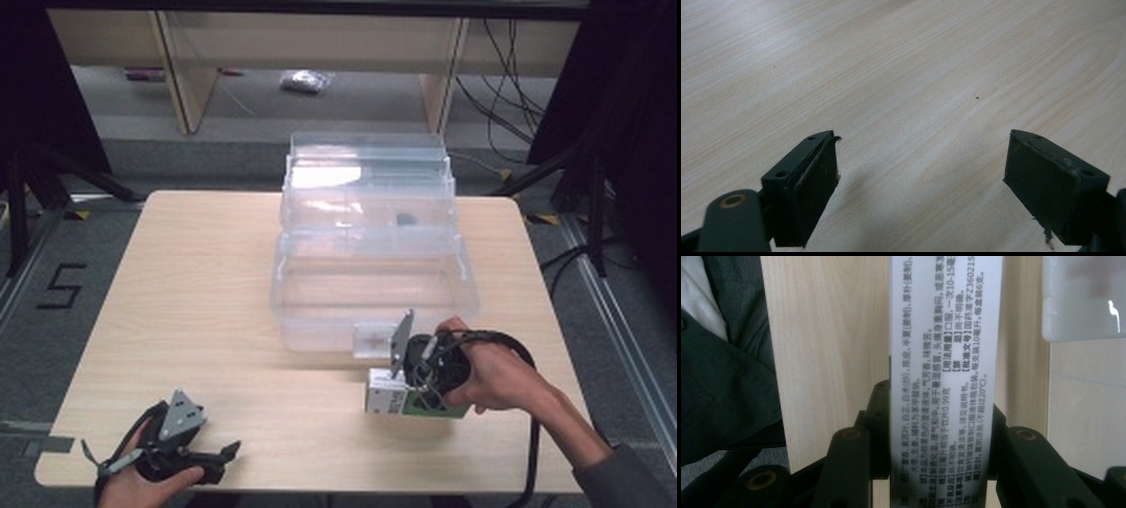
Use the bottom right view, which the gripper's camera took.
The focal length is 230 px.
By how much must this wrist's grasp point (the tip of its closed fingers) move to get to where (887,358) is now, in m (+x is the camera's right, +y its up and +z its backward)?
(-0.022, 0.026, -0.073)

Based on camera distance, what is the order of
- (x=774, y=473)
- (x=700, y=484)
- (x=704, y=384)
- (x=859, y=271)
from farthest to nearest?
1. (x=700, y=484)
2. (x=704, y=384)
3. (x=859, y=271)
4. (x=774, y=473)

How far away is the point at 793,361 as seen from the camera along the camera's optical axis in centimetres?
18.1

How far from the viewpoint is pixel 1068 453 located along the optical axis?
0.673 ft

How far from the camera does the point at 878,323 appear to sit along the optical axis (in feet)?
0.581

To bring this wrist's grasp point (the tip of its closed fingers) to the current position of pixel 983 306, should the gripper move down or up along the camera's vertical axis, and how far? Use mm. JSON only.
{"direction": "up", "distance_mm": 28}

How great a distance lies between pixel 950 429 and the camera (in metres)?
0.070

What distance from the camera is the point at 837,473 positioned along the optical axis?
0.057m

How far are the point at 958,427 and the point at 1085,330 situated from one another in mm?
179

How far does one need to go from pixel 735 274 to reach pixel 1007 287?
0.956 feet

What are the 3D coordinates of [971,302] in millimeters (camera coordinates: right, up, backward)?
(19, 22, -64)

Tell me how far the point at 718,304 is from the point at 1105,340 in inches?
15.82

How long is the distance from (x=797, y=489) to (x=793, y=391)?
0.135 m

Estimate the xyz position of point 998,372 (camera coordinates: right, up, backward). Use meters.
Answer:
(0.079, 0.007, -0.188)

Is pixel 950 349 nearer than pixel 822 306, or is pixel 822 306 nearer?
pixel 950 349

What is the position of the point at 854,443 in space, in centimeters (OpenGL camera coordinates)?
(-1.5, -1.9, -6.9)

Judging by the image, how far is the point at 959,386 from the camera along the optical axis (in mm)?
68

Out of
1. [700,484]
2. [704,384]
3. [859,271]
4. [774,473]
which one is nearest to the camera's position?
[774,473]

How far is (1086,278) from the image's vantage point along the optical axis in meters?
0.174

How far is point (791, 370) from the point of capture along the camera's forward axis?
18.2cm

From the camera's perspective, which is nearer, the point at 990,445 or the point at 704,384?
the point at 990,445

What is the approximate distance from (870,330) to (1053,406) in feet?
0.549

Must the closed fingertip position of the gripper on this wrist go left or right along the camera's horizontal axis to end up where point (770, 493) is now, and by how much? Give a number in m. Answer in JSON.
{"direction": "left", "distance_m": 0.041}

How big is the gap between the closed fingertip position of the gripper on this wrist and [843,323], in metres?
0.099

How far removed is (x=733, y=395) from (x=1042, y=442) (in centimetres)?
33.5

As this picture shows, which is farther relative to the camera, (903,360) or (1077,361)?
(1077,361)

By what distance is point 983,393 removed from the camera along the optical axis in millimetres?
69
